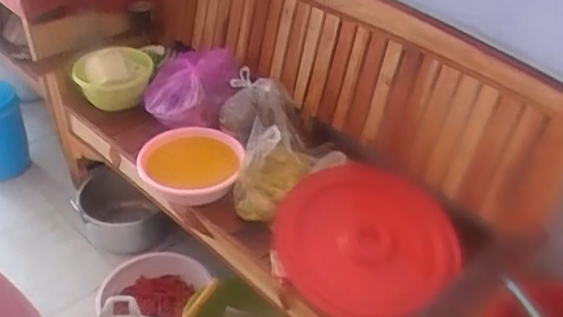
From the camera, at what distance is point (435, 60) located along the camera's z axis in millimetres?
1282

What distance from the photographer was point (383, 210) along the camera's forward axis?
130.3cm

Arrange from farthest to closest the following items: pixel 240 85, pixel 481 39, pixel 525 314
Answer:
pixel 240 85 > pixel 481 39 > pixel 525 314

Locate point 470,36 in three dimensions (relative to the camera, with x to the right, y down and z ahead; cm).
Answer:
(39.7, -25.6, 123.4)

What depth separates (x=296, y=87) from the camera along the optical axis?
1.55 m

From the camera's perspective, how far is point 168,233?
167.4cm

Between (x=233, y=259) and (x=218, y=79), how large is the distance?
16.63 inches

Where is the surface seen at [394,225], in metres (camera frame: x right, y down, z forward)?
(0.245, 0.146, 1.282)

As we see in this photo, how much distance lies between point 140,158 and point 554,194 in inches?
37.67

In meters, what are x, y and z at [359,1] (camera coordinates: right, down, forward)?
(0.165, -0.332, 1.241)

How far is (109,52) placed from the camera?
61.47 inches

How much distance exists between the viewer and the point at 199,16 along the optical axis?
1706 millimetres

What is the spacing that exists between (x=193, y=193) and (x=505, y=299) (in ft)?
2.20

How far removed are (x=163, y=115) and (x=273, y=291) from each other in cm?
50.1

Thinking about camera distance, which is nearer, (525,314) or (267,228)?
(525,314)

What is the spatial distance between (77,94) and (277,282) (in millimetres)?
748

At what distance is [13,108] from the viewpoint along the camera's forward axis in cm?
176.2

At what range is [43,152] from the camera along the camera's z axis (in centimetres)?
184.3

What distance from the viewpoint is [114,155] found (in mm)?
1545

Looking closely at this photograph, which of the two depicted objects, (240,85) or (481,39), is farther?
(240,85)

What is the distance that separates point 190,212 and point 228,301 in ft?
0.99

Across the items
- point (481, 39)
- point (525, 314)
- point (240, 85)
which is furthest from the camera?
point (240, 85)
